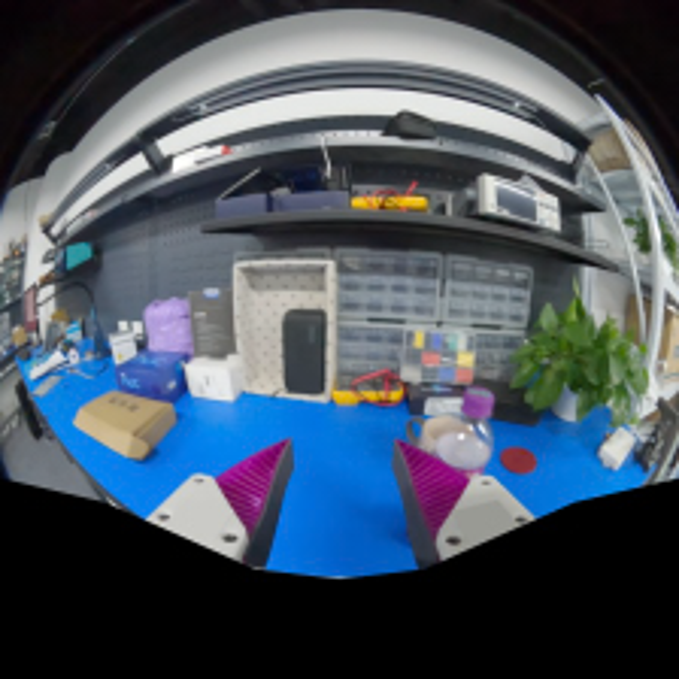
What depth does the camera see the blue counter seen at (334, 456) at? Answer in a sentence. In this image, the depth of the blue counter seen at (334, 456) is roughly 462 mm.
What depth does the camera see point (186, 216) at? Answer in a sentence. In this image, the depth of point (186, 216) is roughly 821 mm.
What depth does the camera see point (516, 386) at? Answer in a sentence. In this image, the depth of point (516, 386) is roughly 503 mm.
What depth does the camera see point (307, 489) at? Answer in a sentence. In this image, the depth of point (307, 489) is roughly 377 mm.
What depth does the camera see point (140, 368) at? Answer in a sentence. In this image, the depth of point (140, 368) is roughly 542 mm.
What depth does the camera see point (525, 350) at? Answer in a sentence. In this image, the depth of point (525, 350) is roughly 547 mm.
